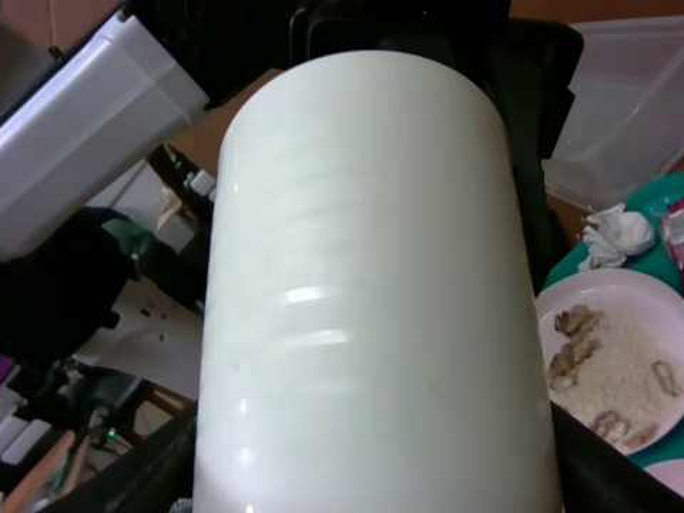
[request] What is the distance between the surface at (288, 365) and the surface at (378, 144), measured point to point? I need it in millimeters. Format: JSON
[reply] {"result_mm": 36}
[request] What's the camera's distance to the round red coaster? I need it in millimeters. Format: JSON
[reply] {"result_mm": null}
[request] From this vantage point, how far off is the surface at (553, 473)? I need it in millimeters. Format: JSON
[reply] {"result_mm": 67}
